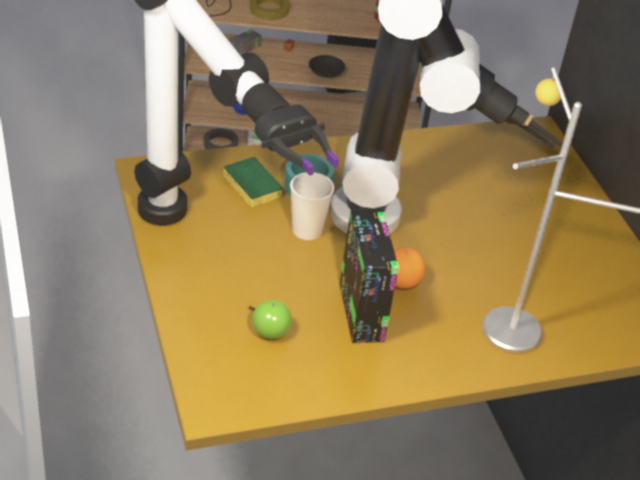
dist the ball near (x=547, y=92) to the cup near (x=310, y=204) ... 53 centimetres
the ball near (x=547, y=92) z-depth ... 185 centimetres
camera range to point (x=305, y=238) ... 225 centimetres
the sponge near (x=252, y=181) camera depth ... 233 centimetres
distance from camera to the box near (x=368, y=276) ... 195 centimetres
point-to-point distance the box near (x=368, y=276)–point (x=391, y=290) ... 6 centimetres
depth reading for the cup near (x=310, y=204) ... 218 centimetres
